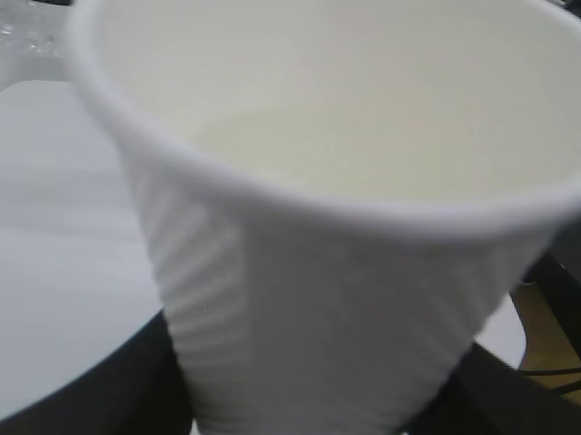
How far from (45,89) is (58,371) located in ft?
1.462

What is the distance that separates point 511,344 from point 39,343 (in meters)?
0.299

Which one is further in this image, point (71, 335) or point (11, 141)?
point (11, 141)

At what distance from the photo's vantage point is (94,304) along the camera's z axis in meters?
0.307

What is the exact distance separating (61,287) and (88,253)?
0.037m

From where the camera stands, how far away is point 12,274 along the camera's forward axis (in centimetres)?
32.8

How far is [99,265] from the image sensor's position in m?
0.339

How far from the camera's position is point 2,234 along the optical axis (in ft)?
1.191

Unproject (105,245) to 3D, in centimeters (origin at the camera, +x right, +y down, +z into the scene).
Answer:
(-14.7, 3.4, 35.8)

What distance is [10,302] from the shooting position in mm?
306

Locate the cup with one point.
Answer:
(345,300)

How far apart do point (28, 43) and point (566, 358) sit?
62.5cm

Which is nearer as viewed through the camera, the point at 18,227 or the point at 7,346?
the point at 7,346

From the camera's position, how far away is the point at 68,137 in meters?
0.495

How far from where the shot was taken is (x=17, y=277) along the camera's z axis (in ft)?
1.067

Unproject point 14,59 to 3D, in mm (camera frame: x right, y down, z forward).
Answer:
(-318, -165, 517)

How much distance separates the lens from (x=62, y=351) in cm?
27.7
